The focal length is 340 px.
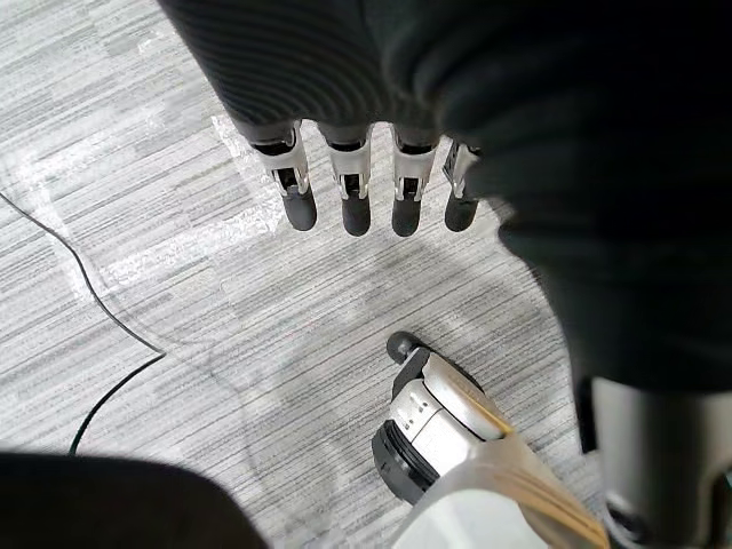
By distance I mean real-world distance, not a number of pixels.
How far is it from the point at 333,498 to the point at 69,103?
87.2 centimetres

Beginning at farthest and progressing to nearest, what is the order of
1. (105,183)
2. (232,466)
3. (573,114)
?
1. (105,183)
2. (232,466)
3. (573,114)

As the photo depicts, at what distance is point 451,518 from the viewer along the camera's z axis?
19.9 centimetres

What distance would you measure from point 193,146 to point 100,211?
20.2cm

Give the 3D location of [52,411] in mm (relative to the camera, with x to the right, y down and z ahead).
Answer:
(-514, 201, 543)

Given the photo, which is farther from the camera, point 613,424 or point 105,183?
point 105,183

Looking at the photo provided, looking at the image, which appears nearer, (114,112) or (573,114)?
(573,114)

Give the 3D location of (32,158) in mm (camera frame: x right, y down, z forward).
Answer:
(-646, -236, 641)

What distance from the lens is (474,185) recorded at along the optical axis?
6.9 centimetres

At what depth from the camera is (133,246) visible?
60.9 cm

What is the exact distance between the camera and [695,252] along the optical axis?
0.153 feet

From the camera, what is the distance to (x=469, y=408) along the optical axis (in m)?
0.284

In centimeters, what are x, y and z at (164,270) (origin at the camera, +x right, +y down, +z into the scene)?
(-36.9, -2.4, 60.0)

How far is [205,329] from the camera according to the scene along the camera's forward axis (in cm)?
57.3

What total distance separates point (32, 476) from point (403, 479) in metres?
0.271

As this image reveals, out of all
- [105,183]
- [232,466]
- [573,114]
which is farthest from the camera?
[105,183]

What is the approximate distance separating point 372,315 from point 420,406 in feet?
0.966

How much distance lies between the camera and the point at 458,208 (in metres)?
0.152

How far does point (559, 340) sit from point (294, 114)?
0.600m

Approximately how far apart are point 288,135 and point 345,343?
0.481m

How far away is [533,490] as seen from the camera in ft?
0.684

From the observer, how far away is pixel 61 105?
665 mm

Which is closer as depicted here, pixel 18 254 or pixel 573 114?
pixel 573 114
